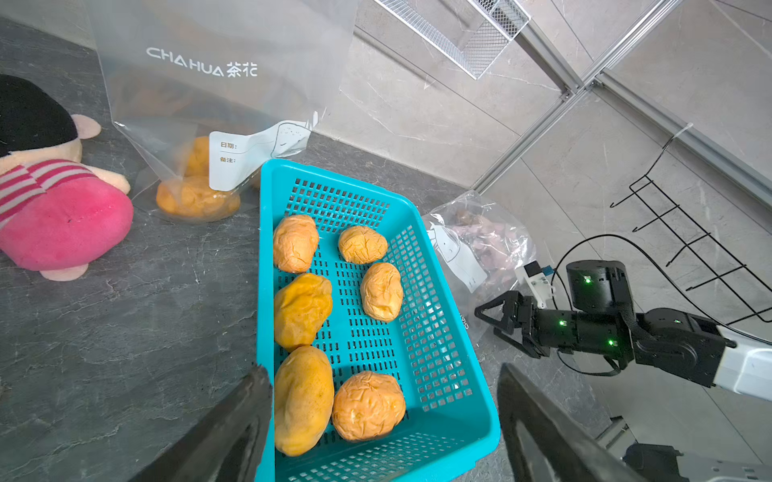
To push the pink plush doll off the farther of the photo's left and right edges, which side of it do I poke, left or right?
left

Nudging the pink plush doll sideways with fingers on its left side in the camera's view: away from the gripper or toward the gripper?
toward the gripper

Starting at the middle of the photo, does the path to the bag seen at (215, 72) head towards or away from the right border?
away from

